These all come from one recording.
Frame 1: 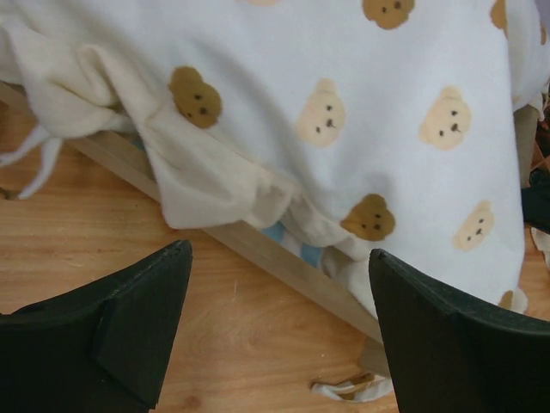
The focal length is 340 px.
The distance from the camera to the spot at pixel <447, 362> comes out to 0.077 m.
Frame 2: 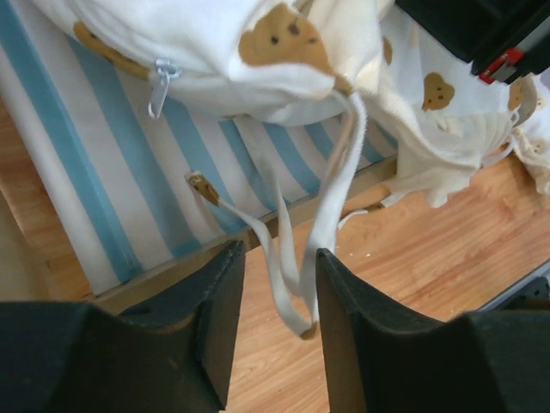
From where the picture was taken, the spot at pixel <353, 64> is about 0.133 m away.
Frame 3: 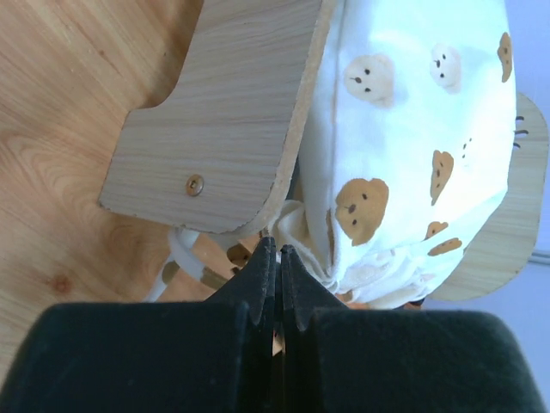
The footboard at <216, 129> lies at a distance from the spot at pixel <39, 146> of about 0.114 m.
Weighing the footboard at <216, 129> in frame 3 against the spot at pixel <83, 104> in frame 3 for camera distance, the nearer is the footboard at <216, 129> in frame 3.
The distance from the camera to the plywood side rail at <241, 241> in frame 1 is 0.234 m.
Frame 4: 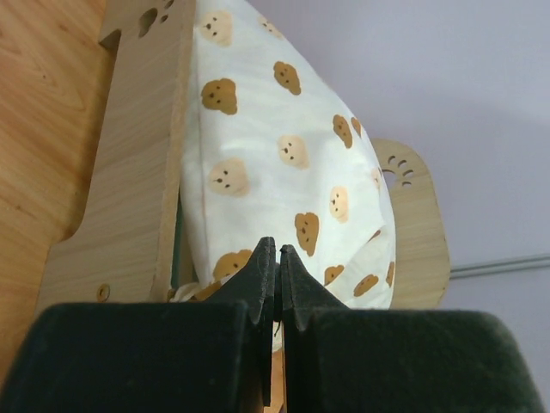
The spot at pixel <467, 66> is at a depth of 0.582 m.
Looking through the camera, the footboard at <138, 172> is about 0.249 m away.
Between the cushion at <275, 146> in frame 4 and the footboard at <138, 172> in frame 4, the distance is 0.120 m.
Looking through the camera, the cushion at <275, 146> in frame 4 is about 0.306 m away.
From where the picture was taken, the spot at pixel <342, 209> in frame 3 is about 0.174 m away.
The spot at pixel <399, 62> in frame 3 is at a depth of 0.208 m.
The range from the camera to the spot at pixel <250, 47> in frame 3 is 0.190 m.
